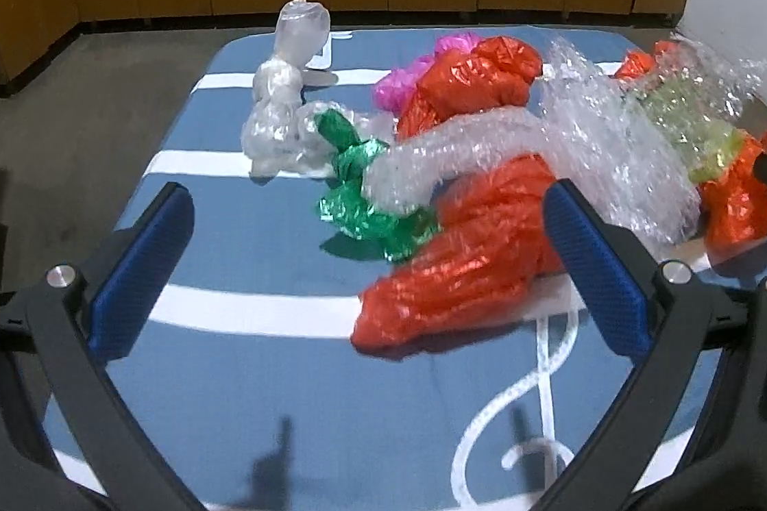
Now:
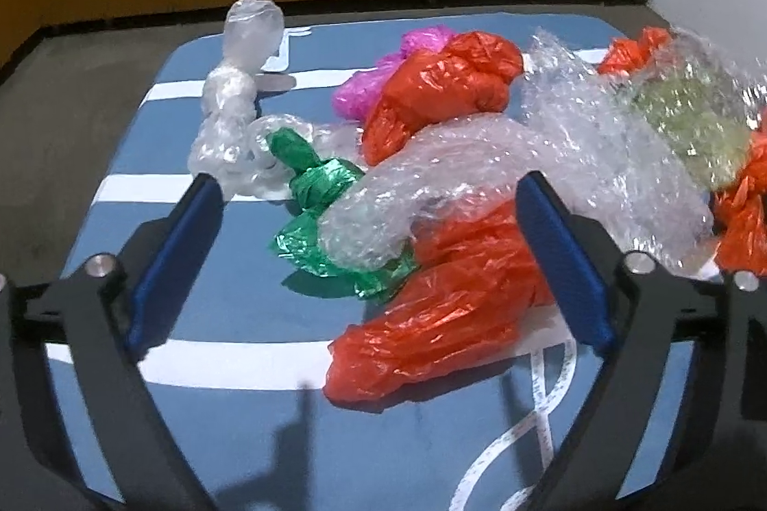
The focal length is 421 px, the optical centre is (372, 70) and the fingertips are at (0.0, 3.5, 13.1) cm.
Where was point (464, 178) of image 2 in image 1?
[483, 151]
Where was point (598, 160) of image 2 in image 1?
[603, 148]
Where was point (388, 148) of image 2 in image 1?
[421, 132]
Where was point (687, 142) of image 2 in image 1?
[679, 132]
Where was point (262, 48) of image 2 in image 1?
[309, 46]
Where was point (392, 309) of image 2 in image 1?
[417, 259]
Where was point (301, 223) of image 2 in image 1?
[341, 192]
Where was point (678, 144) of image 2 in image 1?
[672, 134]
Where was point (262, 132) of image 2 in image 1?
[309, 115]
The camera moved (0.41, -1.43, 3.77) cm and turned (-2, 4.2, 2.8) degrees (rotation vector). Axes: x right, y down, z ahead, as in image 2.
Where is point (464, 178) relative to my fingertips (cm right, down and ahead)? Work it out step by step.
In image 1: (483, 151)
Lens distortion: small
Without the rotation = (483, 151) rotated by (2, -4.2, -2.8) degrees = (453, 130)
Shift in y = 130 − 178 = -48 px
Pixels from centre = 130 − 70 = 60 px
Depth = (focal length × move down − pixels from centre × move ahead) / shift = (421 × (-1.43) − 60 × 3.77) / (-48) = (-602.03 − 226.2) / (-48) = -828.23 / (-48) = 17.3 cm
Right of the camera ≈ 3.9 cm
Down from the camera ≈ 4.6 cm
From the fingertips = (right, down, depth) − fingertips = (3.9, 4.6, 17.3) − (0.0, 3.5, 13.1) = (3.9, 1.1, 4.2) cm
Between the fingers? no
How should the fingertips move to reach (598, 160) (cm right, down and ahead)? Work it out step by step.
In image 1: (603, 148)
Lens distortion: large, but it mostly cancels out here
Without the rotation = (603, 148) rotated by (2, -4.2, -2.8) degrees = (566, 120)
Shift in y = 120 − 160 = -40 px
Pixels from centre = 120 − 70 = 50 px
Depth = (focal length × move down − pixels from centre × move ahead) / shift = (421 × (-1.43) − 50 × 3.77) / (-40) = (-602.03 − 188.5) / (-40) = -790.53 / (-40) = 19.8 cm
Right of the camera ≈ 12.1 cm
Down from the camera ≈ 4.8 cm
From the fingertips = (right, down, depth) − fingertips = (12.1, 4.8, 19.8) − (0.0, 3.5, 13.1) = (12.1, 1.3, 6.7) cm
Between the fingers? no
